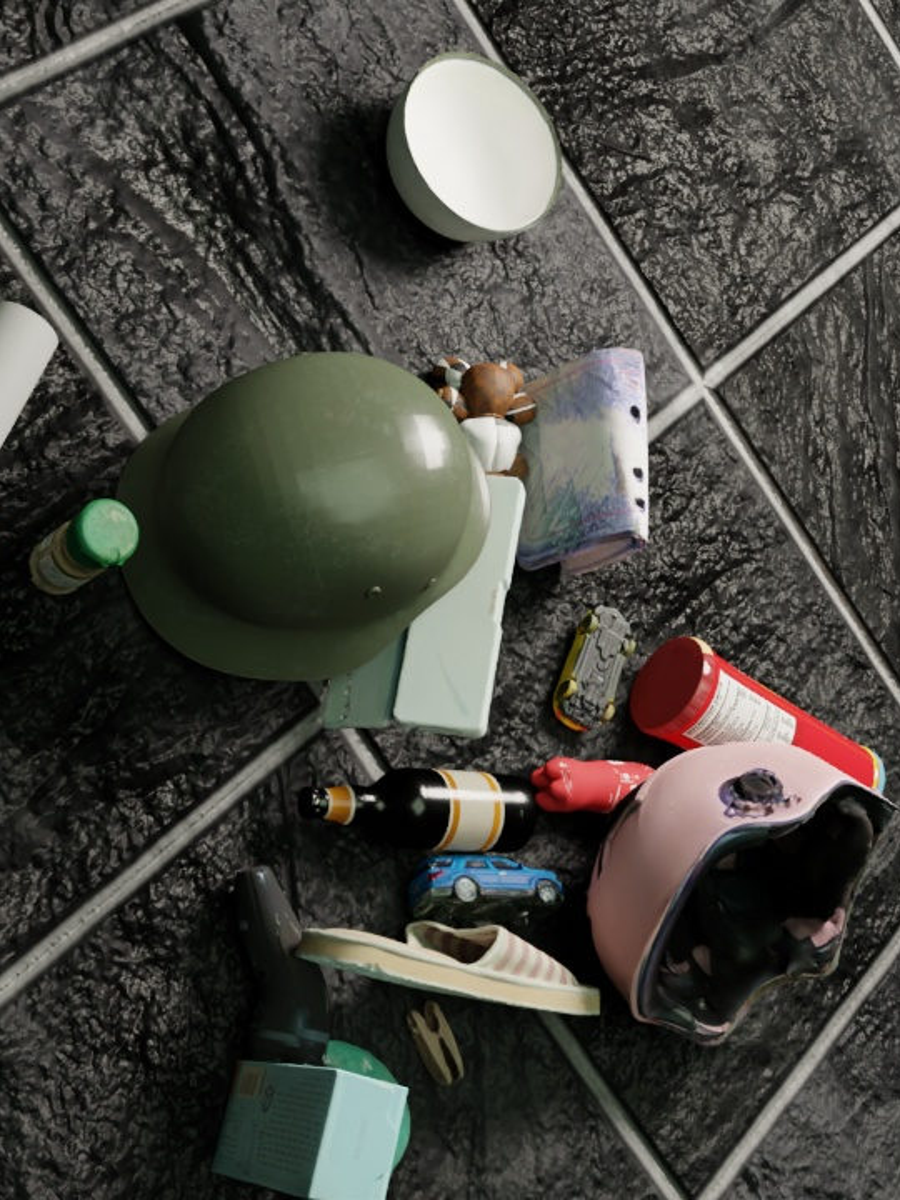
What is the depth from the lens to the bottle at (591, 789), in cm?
121.4
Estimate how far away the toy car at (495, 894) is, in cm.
113.0
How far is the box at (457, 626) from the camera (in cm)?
110.7
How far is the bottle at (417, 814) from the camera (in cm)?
111.1
